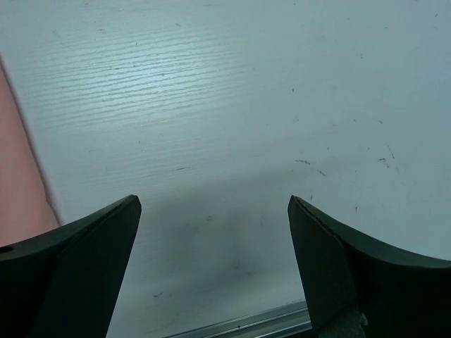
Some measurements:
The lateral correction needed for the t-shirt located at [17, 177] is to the left.
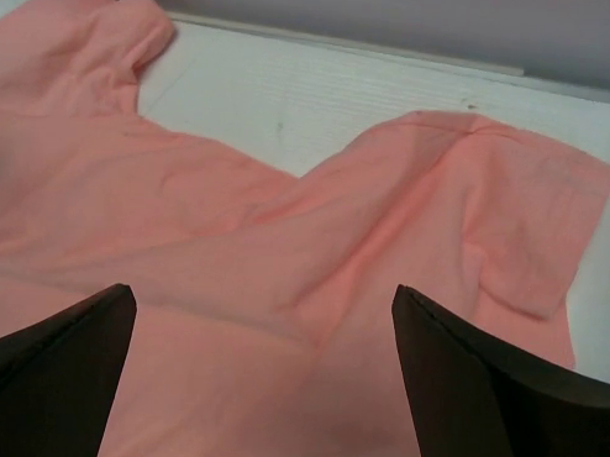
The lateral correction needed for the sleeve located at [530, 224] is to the right.
